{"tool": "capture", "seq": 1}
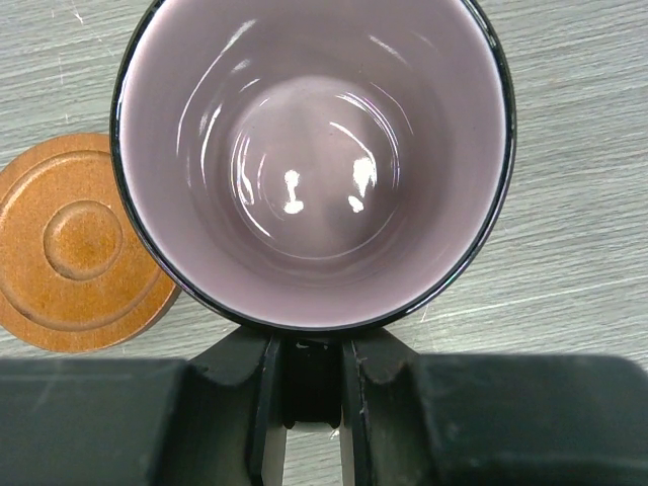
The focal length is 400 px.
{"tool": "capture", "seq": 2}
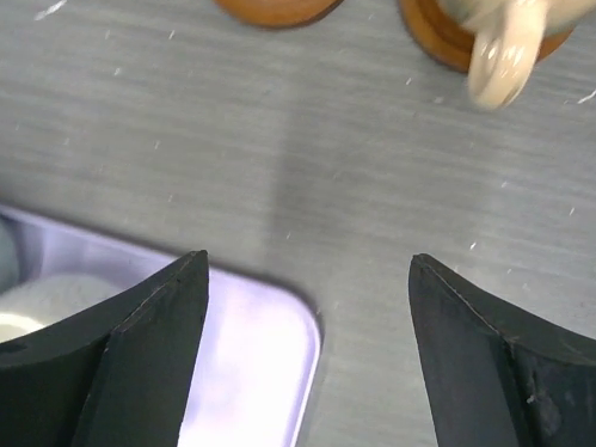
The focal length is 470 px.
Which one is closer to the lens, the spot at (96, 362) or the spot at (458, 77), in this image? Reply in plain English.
In the depth comparison of the spot at (96, 362) and the spot at (458, 77), the closer one is the spot at (96, 362).
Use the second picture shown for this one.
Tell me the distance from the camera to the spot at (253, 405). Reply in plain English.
The depth of the spot at (253, 405) is 11.9 in.
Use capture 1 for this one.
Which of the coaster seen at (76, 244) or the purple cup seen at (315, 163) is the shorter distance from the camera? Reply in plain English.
Between the purple cup seen at (315, 163) and the coaster seen at (76, 244), the nearer to the camera turns out to be the purple cup.
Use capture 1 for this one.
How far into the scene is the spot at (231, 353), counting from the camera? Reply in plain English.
Relative to the camera, the spot at (231, 353) sits at a depth of 3.3 in.
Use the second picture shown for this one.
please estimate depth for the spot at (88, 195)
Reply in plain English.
The estimated depth of the spot at (88, 195) from the camera is 12.2 in.
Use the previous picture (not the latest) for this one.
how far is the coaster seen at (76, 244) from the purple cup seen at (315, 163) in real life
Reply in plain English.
The actual distance between the purple cup seen at (315, 163) and the coaster seen at (76, 244) is close to 5.4 in.
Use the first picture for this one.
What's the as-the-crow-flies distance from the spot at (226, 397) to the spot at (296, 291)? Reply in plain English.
Between the spot at (226, 397) and the spot at (296, 291), the distance is 2.7 in.
